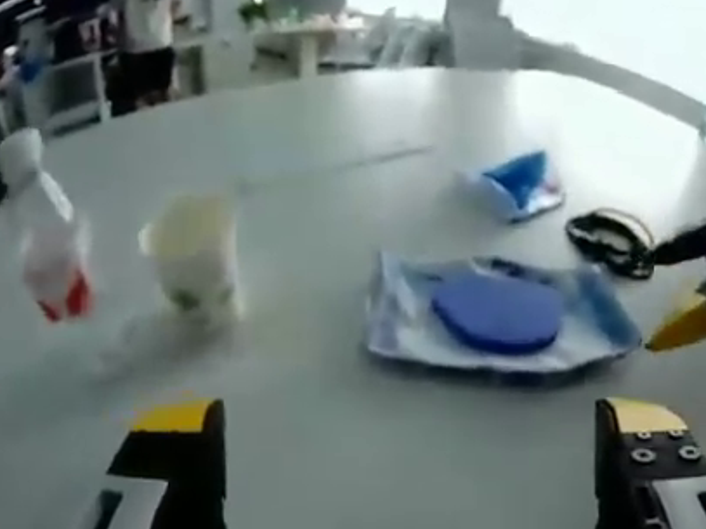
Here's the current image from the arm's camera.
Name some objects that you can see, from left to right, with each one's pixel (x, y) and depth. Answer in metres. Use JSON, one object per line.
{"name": "white paper cup", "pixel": [189, 247], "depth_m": 0.231}
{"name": "white chair", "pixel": [228, 59], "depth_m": 2.410}
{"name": "green potted plant", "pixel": [252, 11], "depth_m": 2.677}
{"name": "blue crumpled wrapper", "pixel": [401, 323], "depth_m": 0.256}
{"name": "white chair", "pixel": [418, 49], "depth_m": 2.198}
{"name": "white chair", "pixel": [484, 44], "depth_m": 1.386}
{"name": "blue oval object", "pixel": [496, 314], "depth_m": 0.267}
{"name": "blue crumpled wrapper", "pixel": [524, 186], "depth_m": 0.447}

